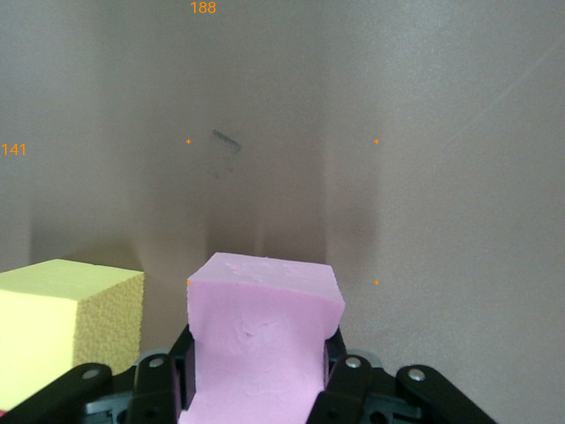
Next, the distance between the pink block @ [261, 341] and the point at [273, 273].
1.2 inches
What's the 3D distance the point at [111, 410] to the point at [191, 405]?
1.4 inches
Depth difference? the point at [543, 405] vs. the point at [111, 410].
3.1 inches
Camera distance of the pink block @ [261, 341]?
5.1 inches
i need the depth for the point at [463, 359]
7.4 inches
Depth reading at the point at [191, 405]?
5.2 inches
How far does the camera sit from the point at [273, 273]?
5.9 inches
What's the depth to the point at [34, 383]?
6.3 inches
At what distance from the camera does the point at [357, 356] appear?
4.7 inches
